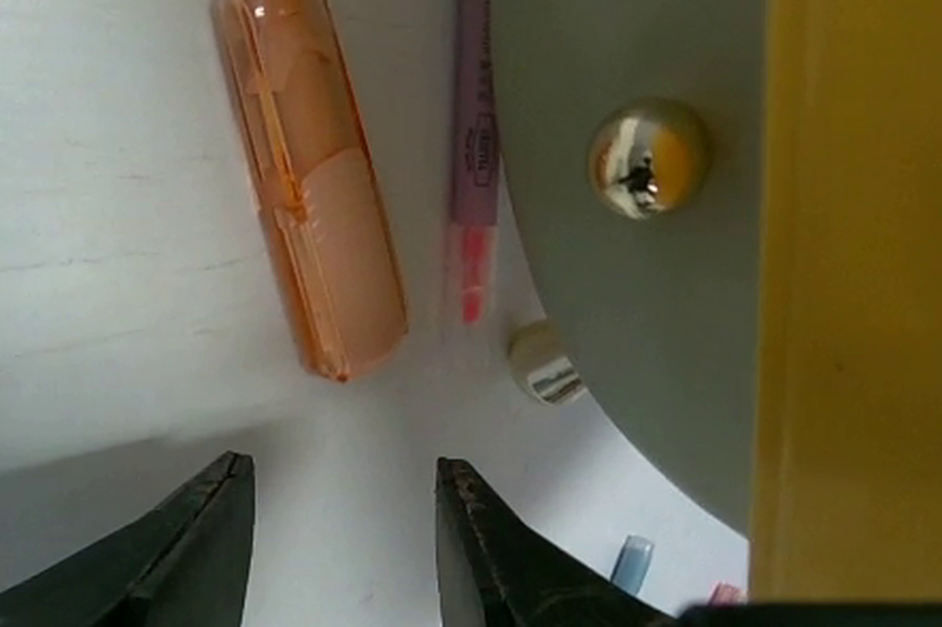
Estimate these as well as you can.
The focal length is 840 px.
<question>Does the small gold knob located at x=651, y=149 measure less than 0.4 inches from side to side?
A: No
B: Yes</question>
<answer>A: No</answer>
